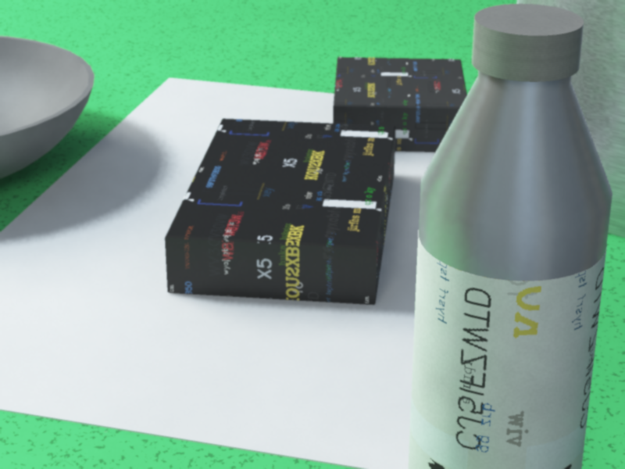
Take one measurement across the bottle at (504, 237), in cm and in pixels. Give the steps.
Actual size ≈ 5.4 cm
Edges: (419, 233), (606, 243)
Size in the image = √((606 - 419)² + (243 - 233)²) = 187 px
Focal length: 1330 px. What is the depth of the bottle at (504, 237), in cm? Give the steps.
Distance from the camera = focal length × actual size / size in the image = 1330 × 5.4 / 187 = 38.4 cm
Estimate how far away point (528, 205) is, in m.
0.365
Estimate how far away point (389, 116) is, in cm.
70.4
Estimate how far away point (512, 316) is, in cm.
37.7
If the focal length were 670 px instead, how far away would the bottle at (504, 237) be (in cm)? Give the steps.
Distance from the camera = focal length × actual size / size in the image = 670 × 5.4 / 187 = 19.3 cm
